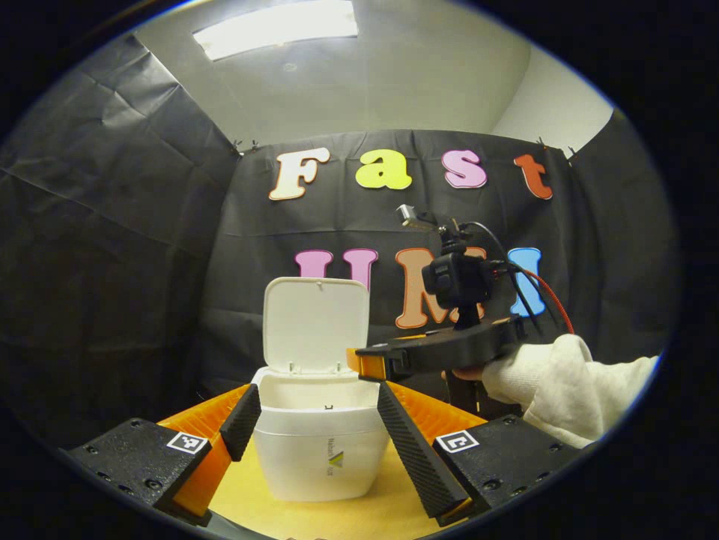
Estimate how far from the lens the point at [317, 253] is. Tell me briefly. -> About 35.1 inches from the camera.
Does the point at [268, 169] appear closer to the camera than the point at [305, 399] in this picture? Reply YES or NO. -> NO
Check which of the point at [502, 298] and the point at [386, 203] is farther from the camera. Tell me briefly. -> I think the point at [386, 203].
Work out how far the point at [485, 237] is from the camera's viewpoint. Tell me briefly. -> Approximately 31.8 inches.
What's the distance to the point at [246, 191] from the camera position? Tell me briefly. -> Around 39.4 inches.
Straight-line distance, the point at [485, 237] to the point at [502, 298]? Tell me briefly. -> It's about 10.5 inches.
